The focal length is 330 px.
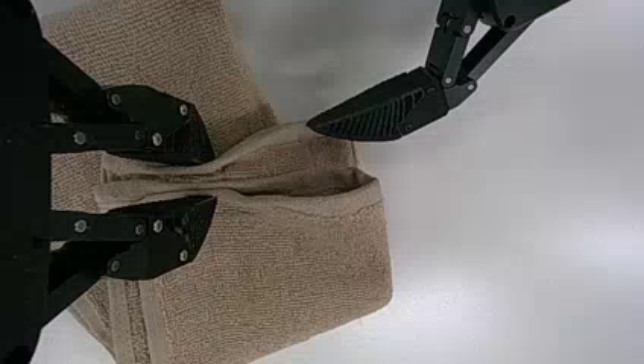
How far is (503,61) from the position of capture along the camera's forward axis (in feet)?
0.938

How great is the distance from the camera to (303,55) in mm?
233

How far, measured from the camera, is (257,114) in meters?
0.233

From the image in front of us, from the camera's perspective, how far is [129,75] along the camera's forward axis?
198 millimetres

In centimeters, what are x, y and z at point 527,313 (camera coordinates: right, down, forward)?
(21.4, 14.2, 34.8)

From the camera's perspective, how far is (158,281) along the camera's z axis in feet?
0.707

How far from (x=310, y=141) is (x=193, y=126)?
0.085 m

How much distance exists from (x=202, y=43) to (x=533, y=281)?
0.378m

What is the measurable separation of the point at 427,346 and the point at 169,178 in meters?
0.275

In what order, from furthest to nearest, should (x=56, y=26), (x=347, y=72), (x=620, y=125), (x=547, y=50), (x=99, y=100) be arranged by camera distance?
(x=620, y=125) > (x=547, y=50) > (x=347, y=72) > (x=56, y=26) > (x=99, y=100)

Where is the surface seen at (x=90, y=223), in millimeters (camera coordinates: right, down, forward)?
(-85, 15, 117)

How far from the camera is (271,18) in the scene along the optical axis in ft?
0.728

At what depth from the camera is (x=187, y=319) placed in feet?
0.731

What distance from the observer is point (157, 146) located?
5.88 inches

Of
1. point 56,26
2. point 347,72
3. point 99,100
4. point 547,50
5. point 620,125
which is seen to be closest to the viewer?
point 99,100

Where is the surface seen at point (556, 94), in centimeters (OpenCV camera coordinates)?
(21.8, -8.2, 31.0)

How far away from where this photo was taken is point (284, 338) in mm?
246

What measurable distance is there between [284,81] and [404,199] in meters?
0.137

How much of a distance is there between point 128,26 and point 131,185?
3.75 inches

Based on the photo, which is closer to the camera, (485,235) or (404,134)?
(404,134)

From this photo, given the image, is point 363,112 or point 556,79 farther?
point 556,79

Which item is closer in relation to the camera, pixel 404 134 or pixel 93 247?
pixel 93 247

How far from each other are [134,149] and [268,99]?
0.107 meters
